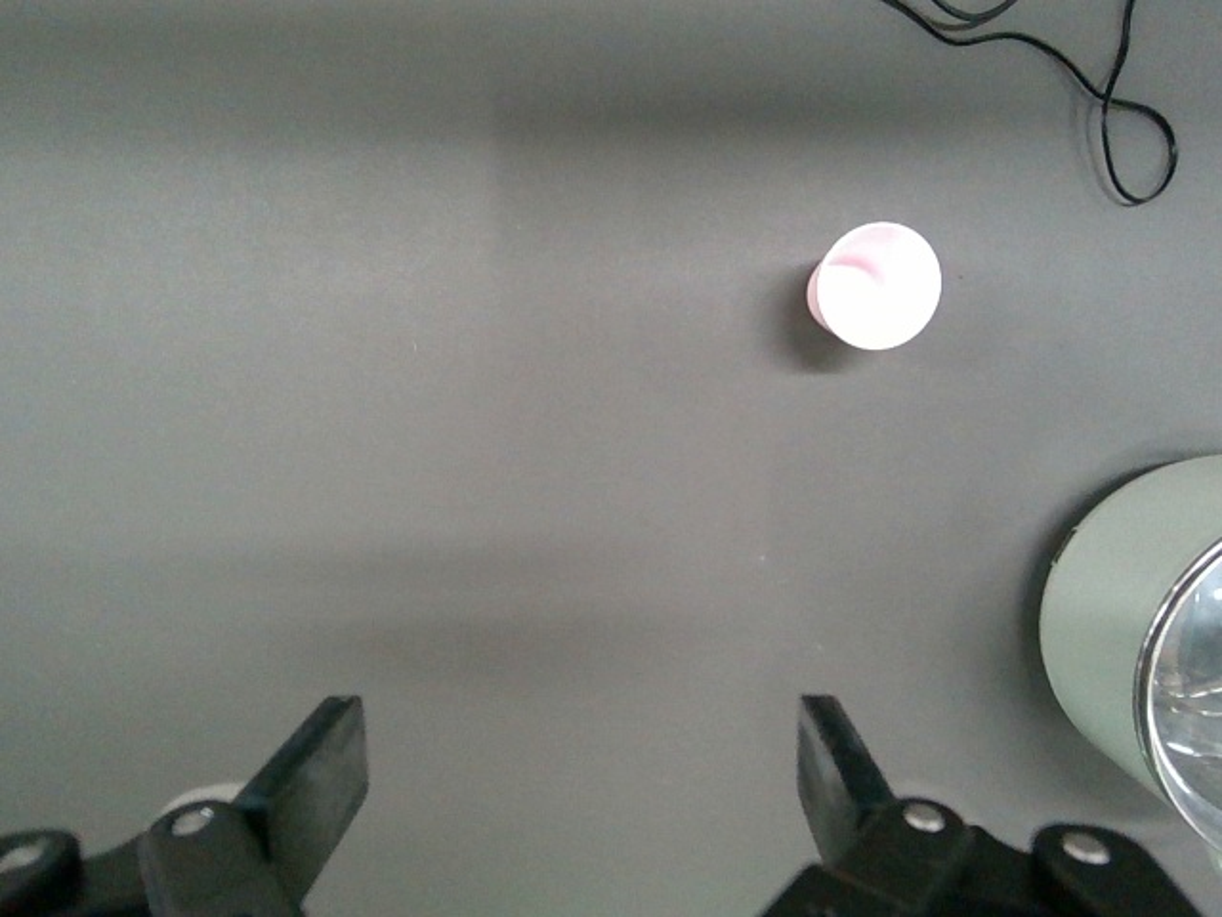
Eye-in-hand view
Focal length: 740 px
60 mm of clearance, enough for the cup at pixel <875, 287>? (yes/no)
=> No.
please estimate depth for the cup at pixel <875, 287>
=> 48.6 cm.
